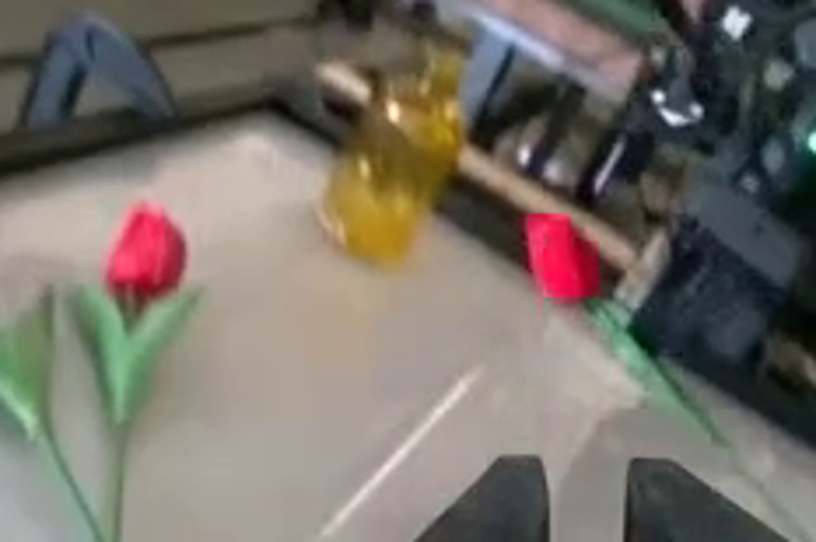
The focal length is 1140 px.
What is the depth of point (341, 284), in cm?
64.0
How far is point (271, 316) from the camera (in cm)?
57.9
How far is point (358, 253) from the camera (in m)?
0.68
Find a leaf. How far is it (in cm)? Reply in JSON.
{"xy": [1, 358], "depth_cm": 43.3}
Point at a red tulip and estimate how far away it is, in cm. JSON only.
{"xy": [569, 277], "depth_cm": 77.3}
